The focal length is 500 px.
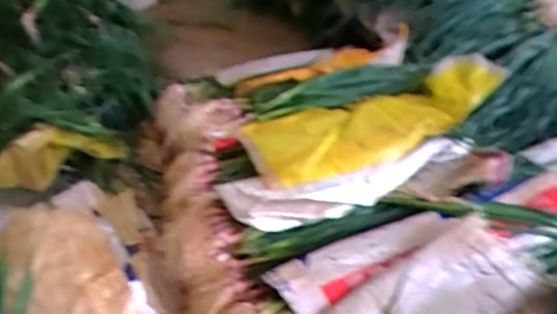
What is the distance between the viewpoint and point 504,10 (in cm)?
128.3

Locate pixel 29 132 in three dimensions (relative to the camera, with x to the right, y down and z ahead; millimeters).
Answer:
(-617, -60, 1238)

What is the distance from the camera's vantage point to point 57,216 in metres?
1.047

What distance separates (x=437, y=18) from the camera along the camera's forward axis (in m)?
1.285

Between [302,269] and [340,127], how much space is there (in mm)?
306

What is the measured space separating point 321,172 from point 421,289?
0.302 m

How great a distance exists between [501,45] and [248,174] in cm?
68.0

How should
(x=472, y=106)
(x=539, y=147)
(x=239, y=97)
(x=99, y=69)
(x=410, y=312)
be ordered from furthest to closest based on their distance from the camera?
(x=99, y=69) > (x=239, y=97) > (x=539, y=147) > (x=472, y=106) > (x=410, y=312)

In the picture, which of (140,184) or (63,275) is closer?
(63,275)

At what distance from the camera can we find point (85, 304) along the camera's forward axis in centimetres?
80.5

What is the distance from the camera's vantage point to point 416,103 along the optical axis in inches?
38.79

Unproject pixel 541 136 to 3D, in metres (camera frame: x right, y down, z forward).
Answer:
(0.623, -0.048, 1.176)

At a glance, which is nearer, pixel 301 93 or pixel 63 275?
pixel 63 275

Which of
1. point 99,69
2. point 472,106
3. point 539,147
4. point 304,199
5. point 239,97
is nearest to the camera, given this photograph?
point 304,199

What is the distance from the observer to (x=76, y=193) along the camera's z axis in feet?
3.938

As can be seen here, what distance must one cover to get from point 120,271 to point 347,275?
1.289ft

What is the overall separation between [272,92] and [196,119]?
193 mm

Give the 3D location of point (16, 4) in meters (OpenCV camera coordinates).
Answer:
(-0.707, -0.410, 1.347)

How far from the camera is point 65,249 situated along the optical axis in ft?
3.105

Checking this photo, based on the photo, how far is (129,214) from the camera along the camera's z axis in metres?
1.139

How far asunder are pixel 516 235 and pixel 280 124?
1.605 feet

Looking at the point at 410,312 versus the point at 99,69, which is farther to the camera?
the point at 99,69

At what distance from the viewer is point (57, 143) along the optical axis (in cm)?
129.6
